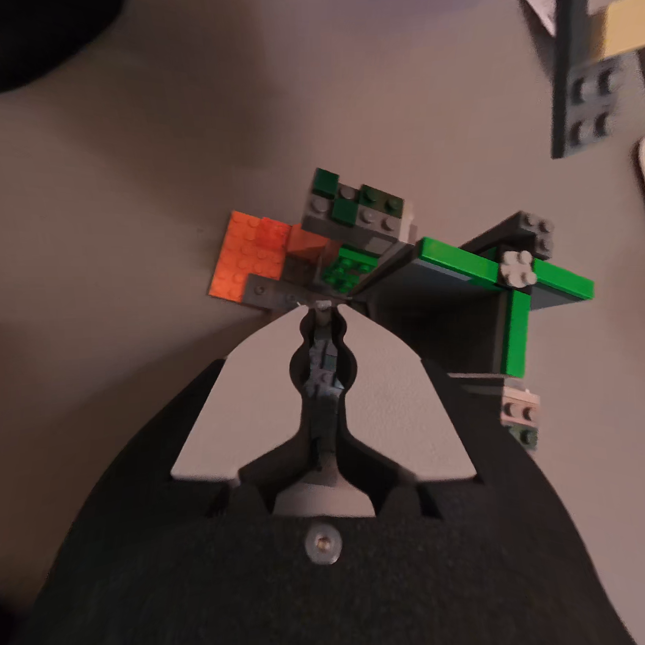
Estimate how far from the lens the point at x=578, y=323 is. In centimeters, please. 21.9 cm
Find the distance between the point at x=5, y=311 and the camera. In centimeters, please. 13.4 cm
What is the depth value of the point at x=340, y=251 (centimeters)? 11.7 cm
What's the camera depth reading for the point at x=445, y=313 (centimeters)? 14.8 cm
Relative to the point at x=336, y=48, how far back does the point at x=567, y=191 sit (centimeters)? 3.5 cm
